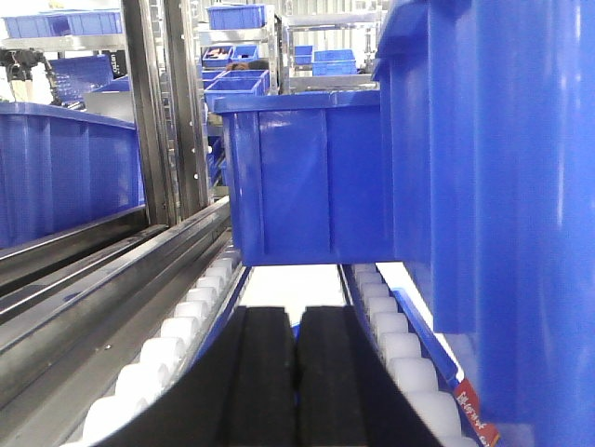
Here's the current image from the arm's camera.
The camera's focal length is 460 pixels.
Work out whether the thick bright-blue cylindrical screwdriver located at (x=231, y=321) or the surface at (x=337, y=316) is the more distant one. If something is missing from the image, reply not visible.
not visible
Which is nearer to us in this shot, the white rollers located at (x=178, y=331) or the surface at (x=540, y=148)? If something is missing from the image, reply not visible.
the surface at (x=540, y=148)
